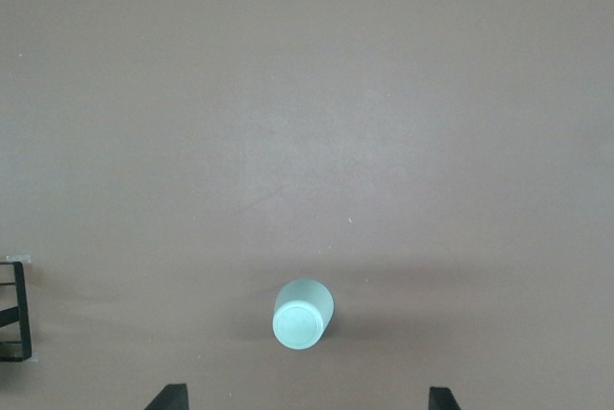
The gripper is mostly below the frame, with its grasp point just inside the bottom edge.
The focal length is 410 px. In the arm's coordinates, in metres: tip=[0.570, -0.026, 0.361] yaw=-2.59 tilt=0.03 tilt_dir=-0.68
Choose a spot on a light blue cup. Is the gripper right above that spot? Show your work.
Light blue cup: at (305, 305)
Spot straight below the gripper: (331, 270)
Error right in the picture ≈ -0.026 m
Error up in the picture ≈ -0.025 m
Picture right, in the arm's axes = (cos(yaw), sin(yaw)) = (cos(-2.59), sin(-2.59)) = (-0.852, -0.524)
Picture up, in the arm's axes = (-sin(yaw), cos(yaw)) = (0.524, -0.852)
Move = error right · picture right + error up · picture up = -0.026 · (-0.852, -0.524) + (-0.025) · (0.524, -0.852) = (0.009, 0.035) m
Target = tip + move = (0.570, -0.026) + (0.009, 0.035) = (0.579, 0.009) m
Length of the move = √(0.009² + 0.035²) = 0.036 m
Lined up (within 0.02 m)? 0.036 ≥ 0.02, so no
